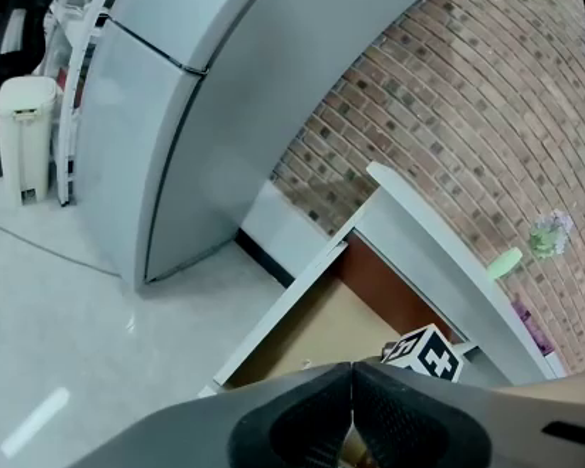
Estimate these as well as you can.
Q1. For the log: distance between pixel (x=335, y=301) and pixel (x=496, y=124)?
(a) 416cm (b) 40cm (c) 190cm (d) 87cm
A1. d

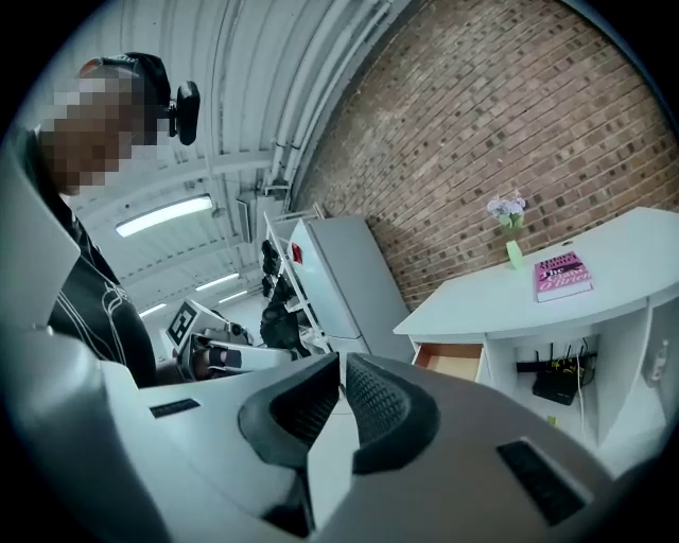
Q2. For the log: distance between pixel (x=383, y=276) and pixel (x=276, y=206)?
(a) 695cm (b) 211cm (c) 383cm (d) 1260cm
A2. b

